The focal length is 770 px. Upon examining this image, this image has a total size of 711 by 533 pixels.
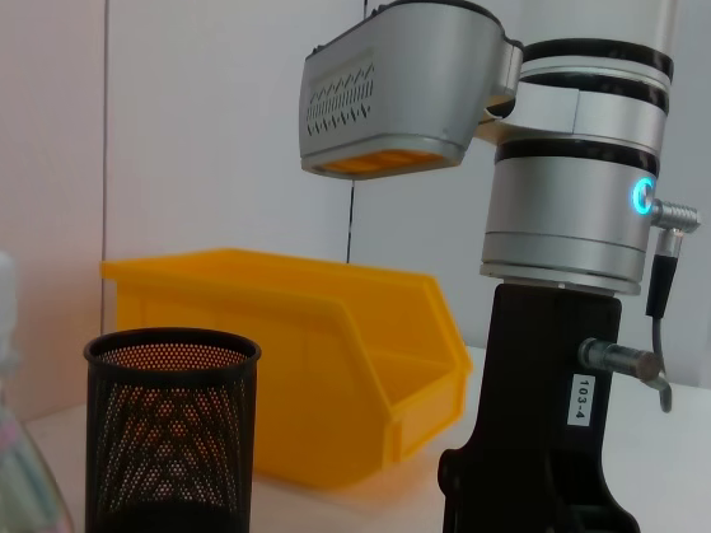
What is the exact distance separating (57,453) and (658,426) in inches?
18.24

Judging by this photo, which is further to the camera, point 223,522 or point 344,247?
point 344,247

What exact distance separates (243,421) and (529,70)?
200 millimetres

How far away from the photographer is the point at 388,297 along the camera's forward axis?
55.3cm

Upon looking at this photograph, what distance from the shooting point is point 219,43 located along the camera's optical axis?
0.677 metres

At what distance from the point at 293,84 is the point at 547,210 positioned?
562 mm

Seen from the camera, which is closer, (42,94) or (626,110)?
(626,110)

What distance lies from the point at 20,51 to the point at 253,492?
318 mm

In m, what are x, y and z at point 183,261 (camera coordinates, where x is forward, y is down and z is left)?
(0.575, -0.004, 0.128)

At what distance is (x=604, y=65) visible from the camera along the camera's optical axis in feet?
0.853

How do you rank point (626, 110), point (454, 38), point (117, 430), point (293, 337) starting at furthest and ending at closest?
1. point (293, 337)
2. point (117, 430)
3. point (626, 110)
4. point (454, 38)

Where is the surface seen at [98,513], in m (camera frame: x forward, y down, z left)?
(0.350, 0.113, 0.117)

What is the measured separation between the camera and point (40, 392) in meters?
0.550

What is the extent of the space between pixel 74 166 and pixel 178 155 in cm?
11.2

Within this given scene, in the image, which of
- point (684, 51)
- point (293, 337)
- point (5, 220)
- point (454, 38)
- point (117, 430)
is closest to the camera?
point (454, 38)

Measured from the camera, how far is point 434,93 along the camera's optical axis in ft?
0.757

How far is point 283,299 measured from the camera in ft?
1.457

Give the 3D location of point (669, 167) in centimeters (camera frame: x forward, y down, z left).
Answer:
(78.6, -9.8, -31.1)

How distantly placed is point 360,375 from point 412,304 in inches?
4.97

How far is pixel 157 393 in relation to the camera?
330 millimetres

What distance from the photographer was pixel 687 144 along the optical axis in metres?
0.778

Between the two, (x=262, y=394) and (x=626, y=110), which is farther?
(x=262, y=394)

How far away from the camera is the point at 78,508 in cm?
42.3
